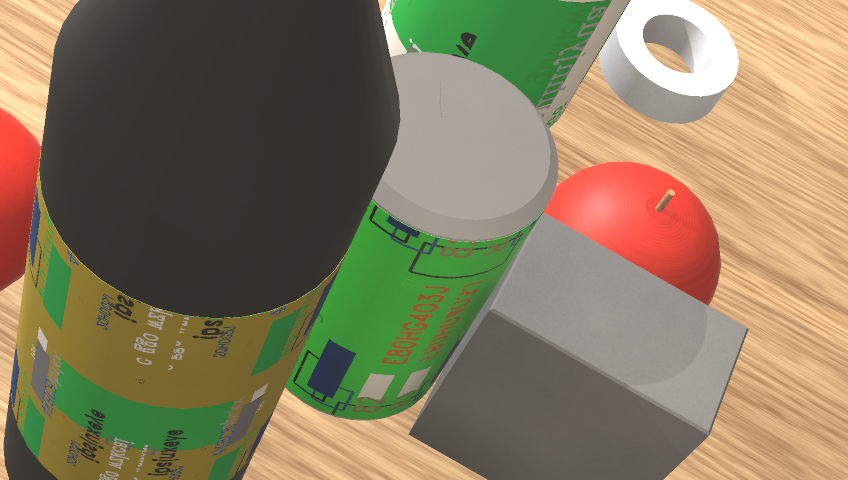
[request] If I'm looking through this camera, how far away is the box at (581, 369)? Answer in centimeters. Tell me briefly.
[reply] Roughly 42.6 centimeters.
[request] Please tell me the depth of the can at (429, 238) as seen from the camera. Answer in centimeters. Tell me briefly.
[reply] Somewhere near 39.6 centimeters.
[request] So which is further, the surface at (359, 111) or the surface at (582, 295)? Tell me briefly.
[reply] That would be the surface at (582, 295).
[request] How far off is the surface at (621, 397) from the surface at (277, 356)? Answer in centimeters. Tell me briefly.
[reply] approx 12.0 centimeters
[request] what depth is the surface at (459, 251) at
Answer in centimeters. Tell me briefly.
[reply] It's 40.1 centimeters away.
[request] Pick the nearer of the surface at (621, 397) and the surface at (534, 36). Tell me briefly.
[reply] The surface at (621, 397) is closer.
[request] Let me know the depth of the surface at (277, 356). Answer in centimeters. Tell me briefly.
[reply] I'd say 35.7 centimeters.
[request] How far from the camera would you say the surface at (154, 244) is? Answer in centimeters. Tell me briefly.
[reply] Somewhere near 30.1 centimeters.
